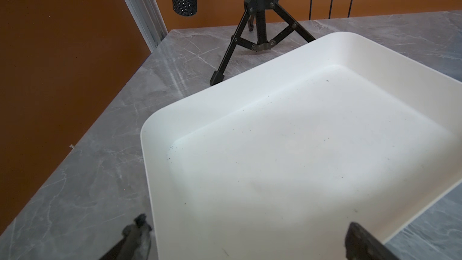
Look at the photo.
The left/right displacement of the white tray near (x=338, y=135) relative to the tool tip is 0.091 m right.
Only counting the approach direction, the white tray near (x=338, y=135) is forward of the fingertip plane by 0.116 m.
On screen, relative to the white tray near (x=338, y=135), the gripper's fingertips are lower.
